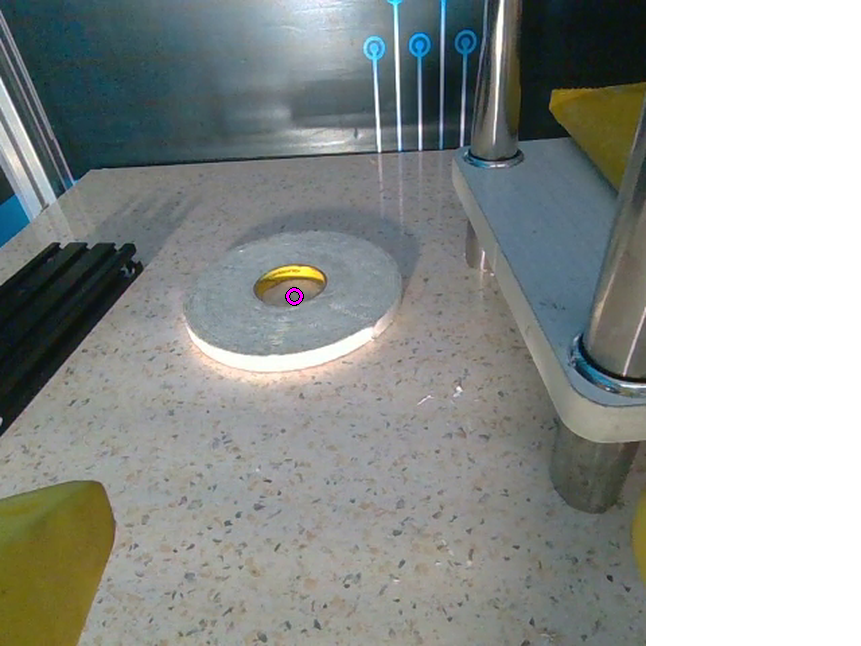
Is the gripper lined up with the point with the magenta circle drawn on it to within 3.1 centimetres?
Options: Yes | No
No
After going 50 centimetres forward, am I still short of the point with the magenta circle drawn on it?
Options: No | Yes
No
